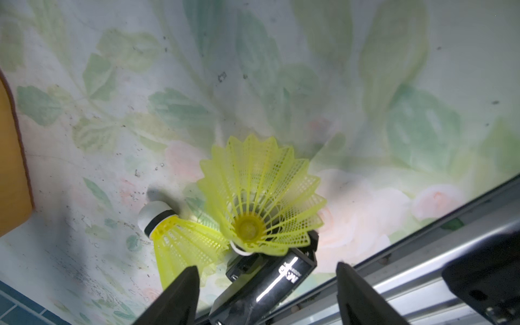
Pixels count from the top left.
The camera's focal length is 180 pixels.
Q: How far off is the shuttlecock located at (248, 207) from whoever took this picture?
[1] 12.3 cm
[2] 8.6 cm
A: [1] 12.3 cm
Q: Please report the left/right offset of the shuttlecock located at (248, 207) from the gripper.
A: 1.0 cm left.
